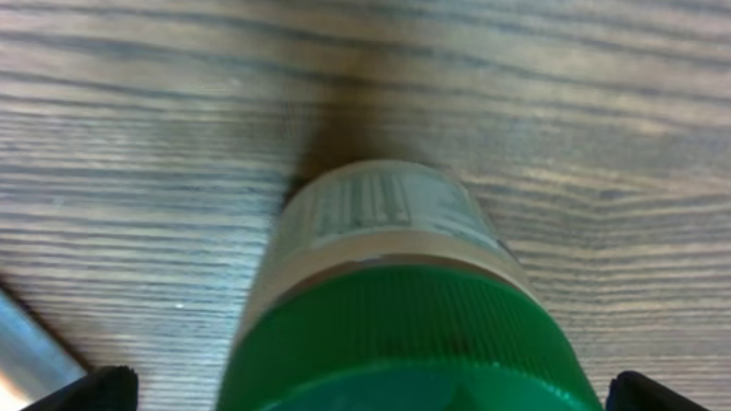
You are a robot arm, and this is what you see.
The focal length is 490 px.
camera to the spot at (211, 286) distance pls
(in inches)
5.9 in
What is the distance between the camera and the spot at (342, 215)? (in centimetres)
10.3 cm
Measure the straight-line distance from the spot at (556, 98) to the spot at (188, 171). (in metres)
0.102 m
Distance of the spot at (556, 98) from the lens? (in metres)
0.131 m
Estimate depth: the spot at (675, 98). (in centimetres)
13.2 cm
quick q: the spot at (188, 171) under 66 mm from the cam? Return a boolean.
False
